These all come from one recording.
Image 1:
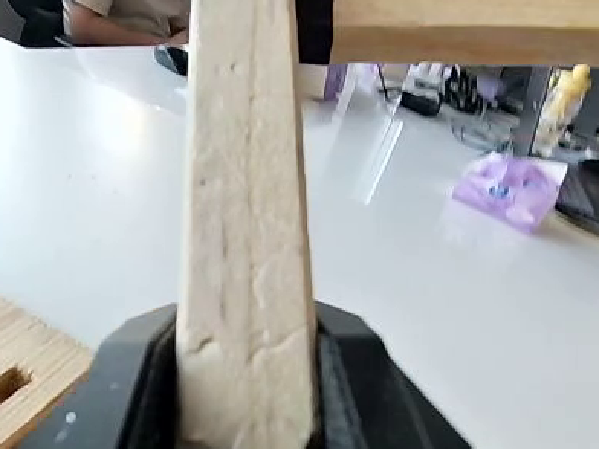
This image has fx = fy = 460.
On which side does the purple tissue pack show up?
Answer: Right.
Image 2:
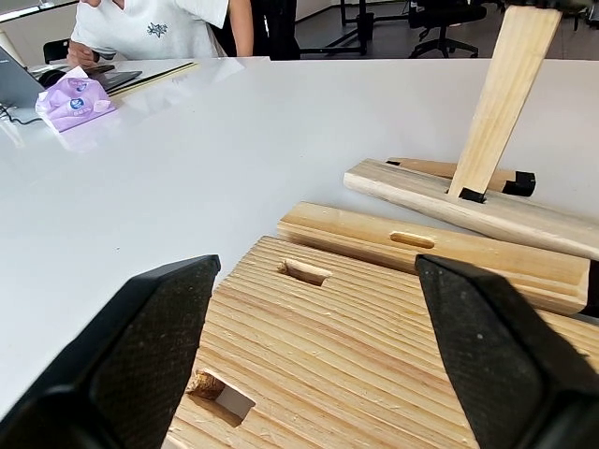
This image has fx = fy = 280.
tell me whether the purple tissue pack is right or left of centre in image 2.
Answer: Left.
